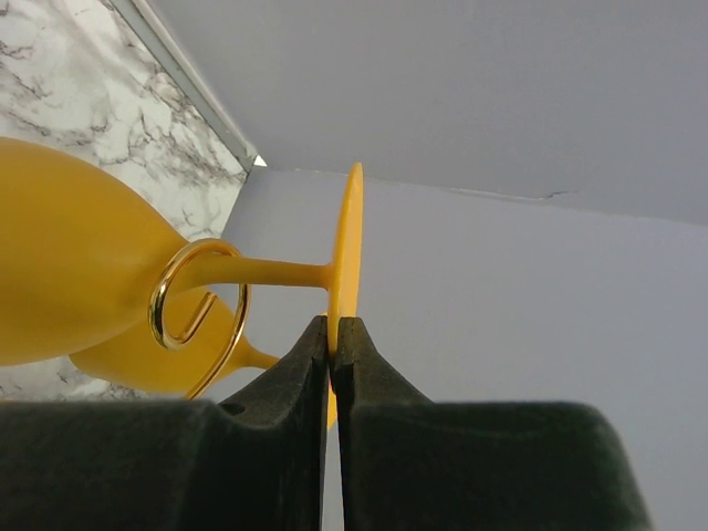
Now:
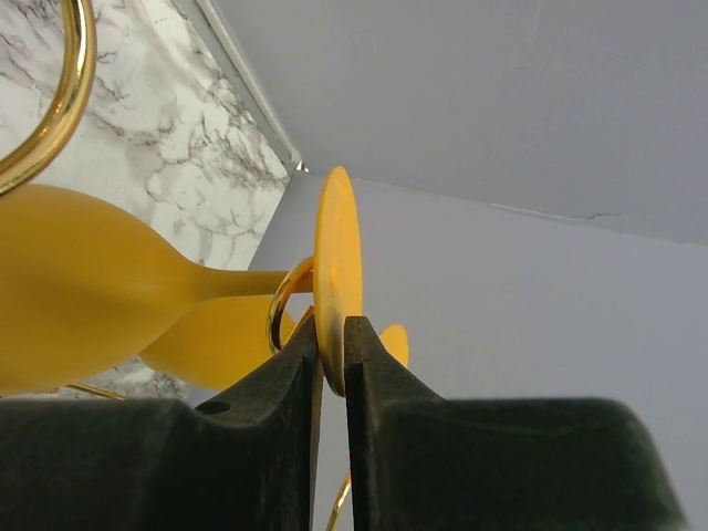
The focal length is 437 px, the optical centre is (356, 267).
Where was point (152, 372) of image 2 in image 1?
[106, 382]
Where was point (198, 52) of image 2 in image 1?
[130, 45]
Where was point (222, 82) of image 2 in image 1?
[161, 76]
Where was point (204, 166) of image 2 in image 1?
[147, 165]
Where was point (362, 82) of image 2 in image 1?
[306, 69]
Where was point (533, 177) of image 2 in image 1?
[489, 159]
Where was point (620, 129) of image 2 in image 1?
[567, 105]
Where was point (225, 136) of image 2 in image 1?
[168, 133]
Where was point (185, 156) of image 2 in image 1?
[124, 155]
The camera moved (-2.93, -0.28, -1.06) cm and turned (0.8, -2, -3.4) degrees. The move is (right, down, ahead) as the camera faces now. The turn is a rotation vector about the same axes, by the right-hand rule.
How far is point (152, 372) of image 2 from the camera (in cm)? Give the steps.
Same point in image 1: (106, 382)
Lens distortion: small
With the camera's turn undone = (106, 382) rotated by (-0.8, 2, 3.4) degrees = (119, 372)
Disparity in x = 119 − 152 = -33 px
Pixels from centre = 119 − 356 = -237 px
Depth = (focal length × move right − pixels from centre × move ahead) ÷ disparity = (437 × (-2.93) − (-237) × (-1.06)) ÷ (-33) = (-1280.41 − 251.22) ÷ (-33) = -1531.63 ÷ (-33) = 46.4 cm
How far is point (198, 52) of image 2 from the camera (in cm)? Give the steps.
Same point in image 1: (130, 45)
Lens distortion: small
With the camera's turn undone = (130, 45) rotated by (-0.8, 2, 3.4) degrees = (163, 44)
Disparity in x = 163 − 198 = -35 px
Pixels from centre = 163 − 356 = -193 px
Depth = (focal length × move right − pixels from centre × move ahead) ÷ disparity = (437 × (-2.93) − (-193) × (-1.06)) ÷ (-35) = (-1280.41 − 204.58) ÷ (-35) = -1484.99 ÷ (-35) = 42.4 cm
